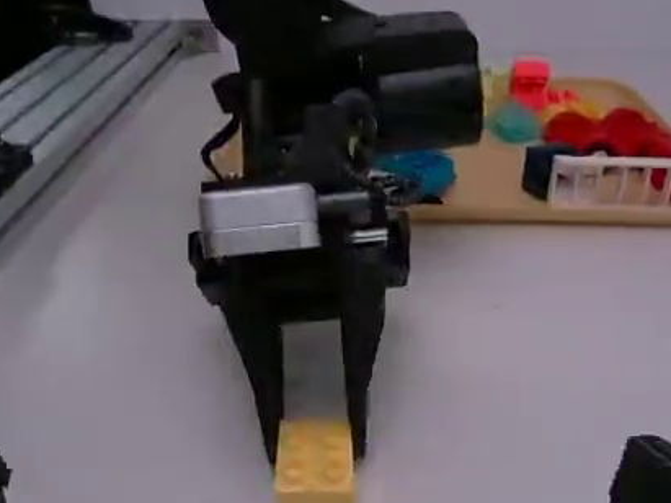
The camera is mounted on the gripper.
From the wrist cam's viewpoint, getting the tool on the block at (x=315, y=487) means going down.
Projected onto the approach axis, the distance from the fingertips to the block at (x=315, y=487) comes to 11.8 cm.
